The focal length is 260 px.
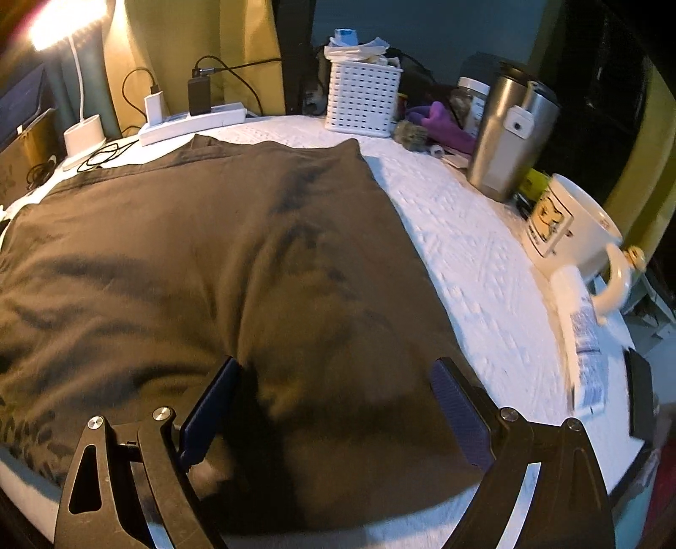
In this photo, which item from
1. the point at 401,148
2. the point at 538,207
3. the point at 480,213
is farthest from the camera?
the point at 401,148

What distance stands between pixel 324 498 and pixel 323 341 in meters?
0.072

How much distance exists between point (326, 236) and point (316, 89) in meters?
0.351

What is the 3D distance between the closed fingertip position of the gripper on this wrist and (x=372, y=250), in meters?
0.076

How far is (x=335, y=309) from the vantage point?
12.8 cm

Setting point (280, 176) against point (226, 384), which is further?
point (280, 176)

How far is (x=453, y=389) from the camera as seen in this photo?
0.088 metres

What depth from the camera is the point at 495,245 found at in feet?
0.669

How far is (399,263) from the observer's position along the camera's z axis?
6.48 inches

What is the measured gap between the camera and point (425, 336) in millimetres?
133

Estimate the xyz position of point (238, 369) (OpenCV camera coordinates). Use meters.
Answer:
(-0.044, 0.036, 0.107)

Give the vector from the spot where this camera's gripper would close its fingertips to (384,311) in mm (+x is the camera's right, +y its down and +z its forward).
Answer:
(25, -24, 9)

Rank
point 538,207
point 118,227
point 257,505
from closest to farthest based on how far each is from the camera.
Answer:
point 257,505
point 118,227
point 538,207

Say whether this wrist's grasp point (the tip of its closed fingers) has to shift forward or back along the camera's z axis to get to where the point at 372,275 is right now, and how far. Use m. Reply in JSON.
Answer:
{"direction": "forward", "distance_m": 0.024}

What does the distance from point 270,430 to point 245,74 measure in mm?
480

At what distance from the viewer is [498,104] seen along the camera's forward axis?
0.600 ft

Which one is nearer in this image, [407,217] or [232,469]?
[232,469]

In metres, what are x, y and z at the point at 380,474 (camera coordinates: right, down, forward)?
(0.019, 0.079, 0.088)

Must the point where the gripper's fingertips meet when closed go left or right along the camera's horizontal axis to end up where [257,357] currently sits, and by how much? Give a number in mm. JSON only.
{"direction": "left", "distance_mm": 37}

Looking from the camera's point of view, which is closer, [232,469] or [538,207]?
[232,469]

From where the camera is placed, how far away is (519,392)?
121mm

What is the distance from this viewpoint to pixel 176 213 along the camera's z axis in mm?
173

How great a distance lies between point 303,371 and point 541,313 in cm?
18.6

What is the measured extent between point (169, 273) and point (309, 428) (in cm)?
12.3

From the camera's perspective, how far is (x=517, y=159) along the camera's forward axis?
0.201m

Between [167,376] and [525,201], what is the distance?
40.3 cm

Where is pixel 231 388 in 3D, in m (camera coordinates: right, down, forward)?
(-0.045, 0.043, 0.099)
